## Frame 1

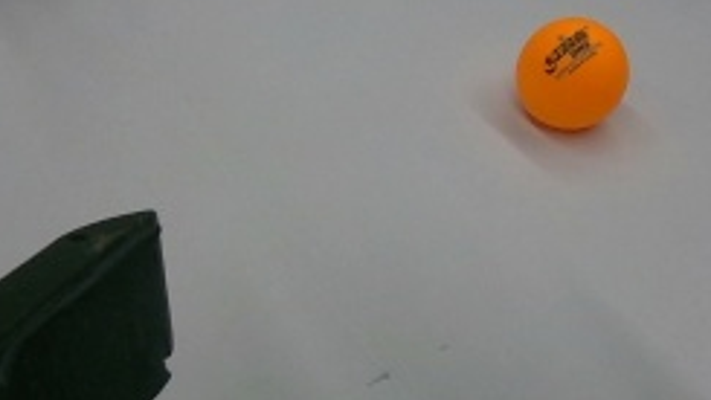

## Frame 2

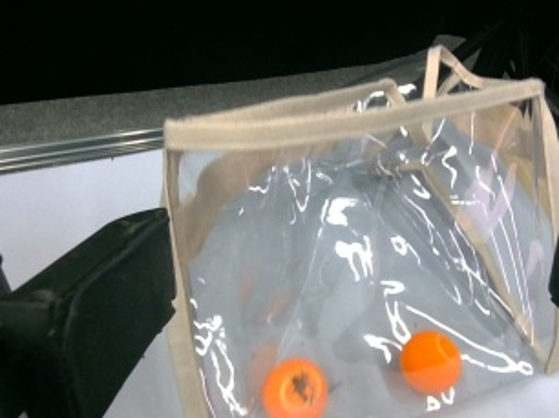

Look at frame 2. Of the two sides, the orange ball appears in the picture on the right.
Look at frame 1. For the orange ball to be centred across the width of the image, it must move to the left.
